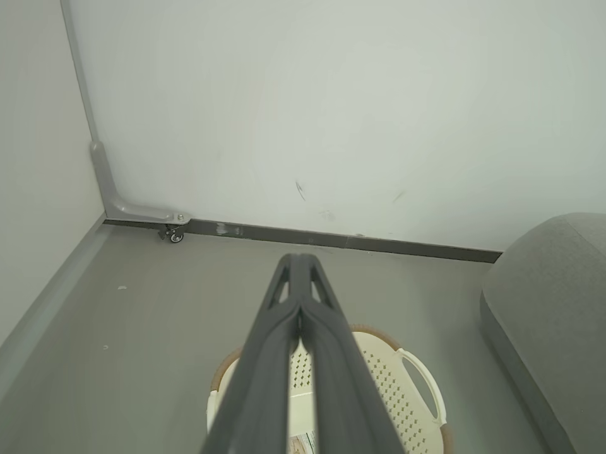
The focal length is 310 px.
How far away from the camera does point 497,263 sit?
25.55 inches

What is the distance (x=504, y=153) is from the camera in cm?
74.1

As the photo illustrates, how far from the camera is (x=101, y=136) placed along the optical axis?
27.92 inches

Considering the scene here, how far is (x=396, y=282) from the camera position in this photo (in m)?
0.82

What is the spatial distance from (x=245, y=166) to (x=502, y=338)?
68.4 centimetres

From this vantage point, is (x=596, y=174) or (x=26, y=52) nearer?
(x=26, y=52)

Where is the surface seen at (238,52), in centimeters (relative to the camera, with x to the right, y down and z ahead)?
(-12.8, -35.1, 62.4)

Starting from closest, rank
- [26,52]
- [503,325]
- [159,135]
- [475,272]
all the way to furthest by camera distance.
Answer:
[26,52] → [503,325] → [159,135] → [475,272]

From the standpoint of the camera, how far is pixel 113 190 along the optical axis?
0.75 m

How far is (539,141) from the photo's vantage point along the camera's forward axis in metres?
0.72

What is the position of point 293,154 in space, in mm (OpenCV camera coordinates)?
(-20, -173, 745)

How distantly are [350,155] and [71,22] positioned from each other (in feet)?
2.05

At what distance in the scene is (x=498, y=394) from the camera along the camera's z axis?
59.1 cm

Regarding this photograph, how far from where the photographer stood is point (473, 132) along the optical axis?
713mm

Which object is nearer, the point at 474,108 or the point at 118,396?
the point at 118,396

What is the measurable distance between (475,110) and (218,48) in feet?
1.87

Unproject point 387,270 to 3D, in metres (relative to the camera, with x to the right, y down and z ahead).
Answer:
(0.240, 0.122, 0.849)

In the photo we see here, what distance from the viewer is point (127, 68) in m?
0.64

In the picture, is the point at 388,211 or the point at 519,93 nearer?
the point at 519,93

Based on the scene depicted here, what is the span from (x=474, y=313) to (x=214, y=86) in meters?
0.82

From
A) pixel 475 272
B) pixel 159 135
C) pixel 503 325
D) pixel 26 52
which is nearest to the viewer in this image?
pixel 26 52

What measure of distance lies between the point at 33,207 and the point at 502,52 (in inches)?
37.02

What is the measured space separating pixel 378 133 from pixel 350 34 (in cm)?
21.2
